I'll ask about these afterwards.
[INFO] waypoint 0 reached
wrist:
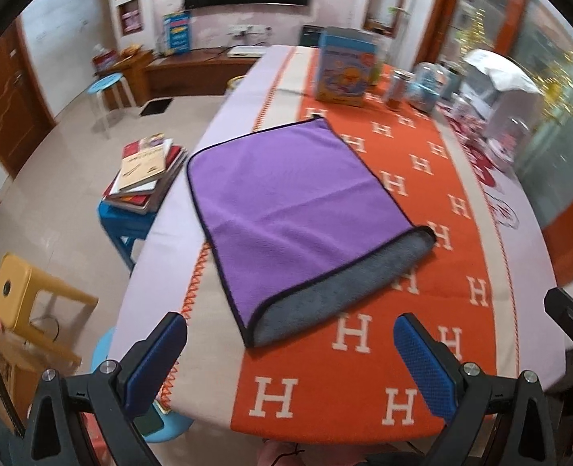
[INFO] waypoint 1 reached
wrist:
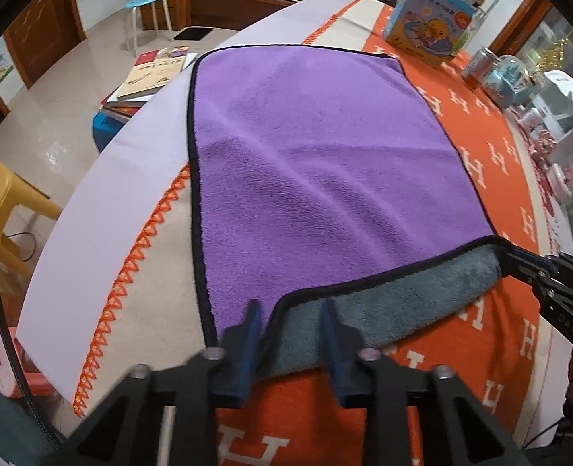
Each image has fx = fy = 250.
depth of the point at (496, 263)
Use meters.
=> 0.166 m
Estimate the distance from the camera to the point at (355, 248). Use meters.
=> 0.164 m
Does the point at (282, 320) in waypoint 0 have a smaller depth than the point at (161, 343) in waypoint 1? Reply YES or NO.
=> NO
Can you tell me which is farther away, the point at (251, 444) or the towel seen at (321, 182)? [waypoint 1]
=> The towel seen at (321, 182)
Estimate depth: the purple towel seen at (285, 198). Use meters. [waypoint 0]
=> 0.355 m
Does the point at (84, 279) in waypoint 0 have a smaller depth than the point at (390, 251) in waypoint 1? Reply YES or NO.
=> NO
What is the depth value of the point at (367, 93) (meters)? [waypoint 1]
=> 0.236 m
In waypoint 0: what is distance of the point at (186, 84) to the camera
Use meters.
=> 1.809 m
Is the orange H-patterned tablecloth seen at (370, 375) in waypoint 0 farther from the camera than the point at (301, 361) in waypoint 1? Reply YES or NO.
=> YES
